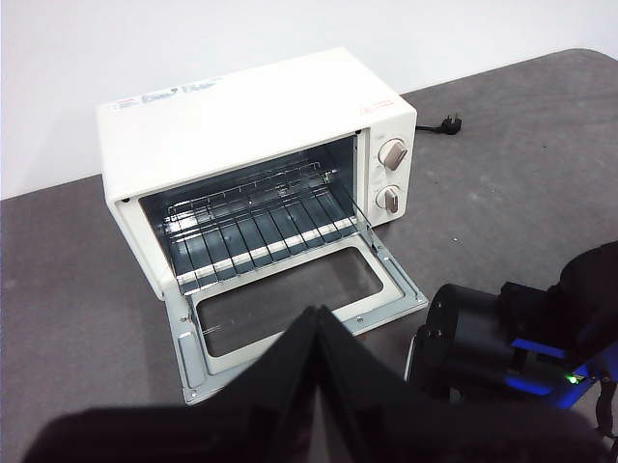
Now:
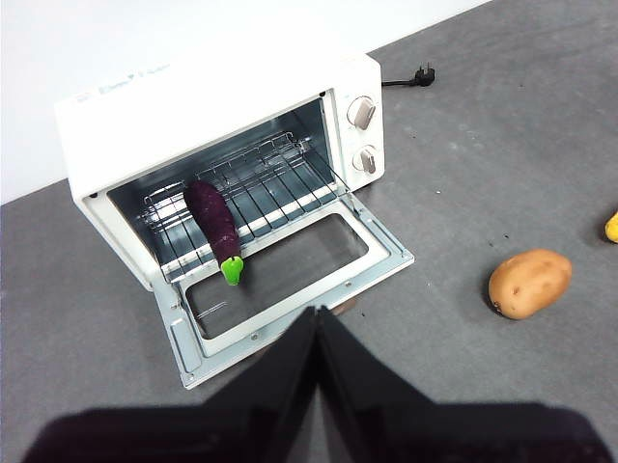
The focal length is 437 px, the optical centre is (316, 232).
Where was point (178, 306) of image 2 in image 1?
[187, 319]
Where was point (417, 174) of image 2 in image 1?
[436, 218]
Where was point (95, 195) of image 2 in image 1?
[127, 200]
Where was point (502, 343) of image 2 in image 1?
hidden
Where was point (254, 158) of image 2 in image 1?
[279, 182]
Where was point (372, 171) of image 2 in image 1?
[394, 210]
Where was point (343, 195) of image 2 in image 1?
[363, 230]
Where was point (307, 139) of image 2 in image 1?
[333, 171]
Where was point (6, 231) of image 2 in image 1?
[23, 220]
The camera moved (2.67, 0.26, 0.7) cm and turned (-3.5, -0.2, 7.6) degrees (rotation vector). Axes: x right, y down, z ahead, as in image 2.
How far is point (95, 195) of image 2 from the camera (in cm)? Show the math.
In image 1: (127, 200)
Lens distortion: small
With the camera's turn undone = (127, 200) rotated by (3.5, 0.2, -7.6) degrees = (124, 198)
Shift in x = 124 - 95 = 29 px
Pixels from centre = 124 - 316 = -192 px
Depth = (focal length × move right - pixels from centre × move ahead) / shift = (437 × 2.67 - (-192) × 0.7) / 29 = (1166.79 - (-134.4)) / 29 = 1301.19 / 29 = 44.9 cm
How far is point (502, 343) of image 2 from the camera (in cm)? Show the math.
In image 1: hidden, so can't triangulate
Estimated depth ≈ 47.9 cm
